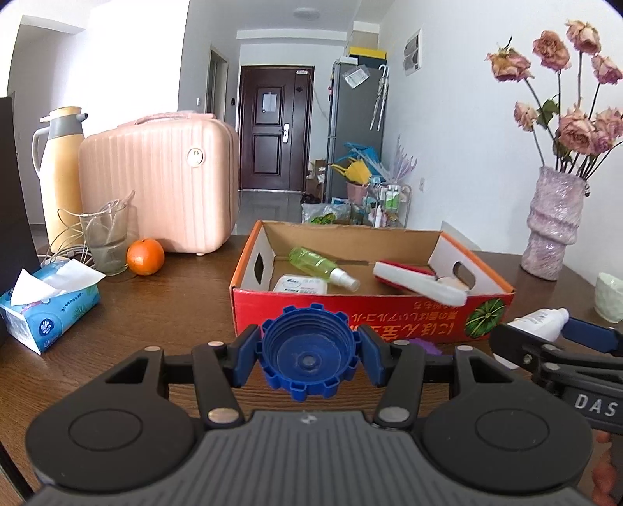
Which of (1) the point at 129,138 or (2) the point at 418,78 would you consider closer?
(1) the point at 129,138

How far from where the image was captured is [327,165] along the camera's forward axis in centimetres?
295.1

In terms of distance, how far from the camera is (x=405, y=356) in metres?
0.09

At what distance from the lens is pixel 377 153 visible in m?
2.82

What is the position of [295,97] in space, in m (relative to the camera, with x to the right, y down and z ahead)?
(-0.230, -2.541, 4.060)

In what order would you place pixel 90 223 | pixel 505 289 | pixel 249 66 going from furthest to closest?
pixel 249 66 → pixel 90 223 → pixel 505 289

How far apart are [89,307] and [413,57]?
7.751ft

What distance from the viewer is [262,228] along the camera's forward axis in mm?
456

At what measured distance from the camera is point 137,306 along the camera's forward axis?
33.6 centimetres

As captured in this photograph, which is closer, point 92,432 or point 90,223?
point 92,432

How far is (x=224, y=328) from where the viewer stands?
318 mm

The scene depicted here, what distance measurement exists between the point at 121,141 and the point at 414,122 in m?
2.03

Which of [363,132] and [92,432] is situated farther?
[363,132]

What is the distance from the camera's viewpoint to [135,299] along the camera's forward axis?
0.35 metres

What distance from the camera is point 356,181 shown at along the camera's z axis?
2.52 meters

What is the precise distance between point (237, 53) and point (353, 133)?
104.28 inches

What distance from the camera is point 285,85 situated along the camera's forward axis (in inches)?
156.64

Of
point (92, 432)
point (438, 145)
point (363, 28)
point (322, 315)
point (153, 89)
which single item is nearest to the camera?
point (92, 432)

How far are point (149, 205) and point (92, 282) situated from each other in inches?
7.50

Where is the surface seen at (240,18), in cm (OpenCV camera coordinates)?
(-95.4, -329.8, 289.1)

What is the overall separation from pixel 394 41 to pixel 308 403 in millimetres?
3092

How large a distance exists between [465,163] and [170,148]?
4.356 ft

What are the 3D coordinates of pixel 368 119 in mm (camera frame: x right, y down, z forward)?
(596, -1426, 2693)
